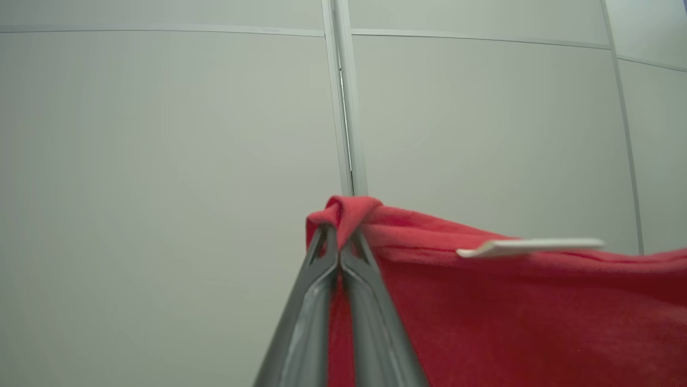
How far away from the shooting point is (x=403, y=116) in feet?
2.43

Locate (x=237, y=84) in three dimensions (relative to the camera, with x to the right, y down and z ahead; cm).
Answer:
(-26.6, -30.0, 64.5)

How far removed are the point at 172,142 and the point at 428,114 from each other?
0.67 meters

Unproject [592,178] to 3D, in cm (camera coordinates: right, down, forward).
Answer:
(88.7, -9.2, 90.2)

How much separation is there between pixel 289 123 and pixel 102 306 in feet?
1.95

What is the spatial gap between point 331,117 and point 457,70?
0.42m

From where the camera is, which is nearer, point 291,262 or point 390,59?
point 291,262

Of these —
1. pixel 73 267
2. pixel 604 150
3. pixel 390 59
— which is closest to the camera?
pixel 73 267

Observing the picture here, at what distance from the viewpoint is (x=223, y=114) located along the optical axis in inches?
24.95

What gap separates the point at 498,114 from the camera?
815 millimetres

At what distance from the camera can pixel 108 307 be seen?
551mm

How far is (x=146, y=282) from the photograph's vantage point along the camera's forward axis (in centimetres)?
57.5

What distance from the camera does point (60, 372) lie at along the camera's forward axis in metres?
0.51

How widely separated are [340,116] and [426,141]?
261 millimetres

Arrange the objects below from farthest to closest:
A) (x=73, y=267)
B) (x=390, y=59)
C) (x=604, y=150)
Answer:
1. (x=604, y=150)
2. (x=390, y=59)
3. (x=73, y=267)

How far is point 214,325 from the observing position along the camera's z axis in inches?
23.81

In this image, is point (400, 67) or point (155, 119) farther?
point (400, 67)

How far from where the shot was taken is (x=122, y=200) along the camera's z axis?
0.57 meters

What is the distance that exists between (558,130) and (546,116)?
0.07 meters

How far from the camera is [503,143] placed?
2.677ft

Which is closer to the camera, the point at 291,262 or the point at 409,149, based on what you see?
the point at 291,262

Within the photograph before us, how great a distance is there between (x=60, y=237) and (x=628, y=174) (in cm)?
176.0

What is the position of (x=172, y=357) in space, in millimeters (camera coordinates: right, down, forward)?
(-391, 347, 576)
